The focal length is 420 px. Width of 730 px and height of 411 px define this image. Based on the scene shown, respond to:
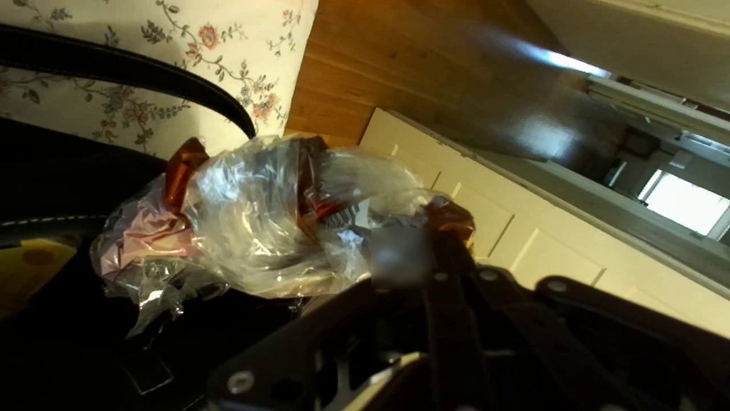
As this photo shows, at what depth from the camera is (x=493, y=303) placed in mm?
112

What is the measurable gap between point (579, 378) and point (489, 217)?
1.546 m

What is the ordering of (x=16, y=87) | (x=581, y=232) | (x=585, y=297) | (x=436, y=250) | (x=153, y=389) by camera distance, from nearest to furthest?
(x=585, y=297) → (x=436, y=250) → (x=153, y=389) → (x=16, y=87) → (x=581, y=232)

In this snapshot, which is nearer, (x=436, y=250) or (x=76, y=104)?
(x=436, y=250)

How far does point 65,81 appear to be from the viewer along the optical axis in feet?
1.321

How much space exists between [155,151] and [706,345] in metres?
0.540

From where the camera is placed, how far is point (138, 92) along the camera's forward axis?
46.1cm

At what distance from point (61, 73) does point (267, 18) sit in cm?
25.4

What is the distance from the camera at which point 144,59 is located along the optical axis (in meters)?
0.343

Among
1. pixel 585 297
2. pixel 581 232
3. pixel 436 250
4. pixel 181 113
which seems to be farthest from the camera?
pixel 581 232

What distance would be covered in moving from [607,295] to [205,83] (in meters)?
0.341

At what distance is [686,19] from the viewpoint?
4.353 feet

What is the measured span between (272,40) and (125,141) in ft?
0.730

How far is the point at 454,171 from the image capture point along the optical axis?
167.2cm

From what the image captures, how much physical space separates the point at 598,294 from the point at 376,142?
186.2 centimetres

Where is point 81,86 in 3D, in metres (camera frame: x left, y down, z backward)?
(0.284, -0.121, -0.414)

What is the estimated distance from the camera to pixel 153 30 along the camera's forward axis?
17.06 inches

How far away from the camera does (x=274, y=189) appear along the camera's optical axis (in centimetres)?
17.8

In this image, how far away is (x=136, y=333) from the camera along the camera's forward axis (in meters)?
0.336

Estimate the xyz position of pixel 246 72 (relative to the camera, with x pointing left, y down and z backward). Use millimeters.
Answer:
(160, -178, -548)

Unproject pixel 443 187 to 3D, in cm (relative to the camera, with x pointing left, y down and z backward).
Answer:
(-30.5, -8.4, -169.6)

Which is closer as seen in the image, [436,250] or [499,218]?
[436,250]

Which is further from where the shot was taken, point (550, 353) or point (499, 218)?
point (499, 218)
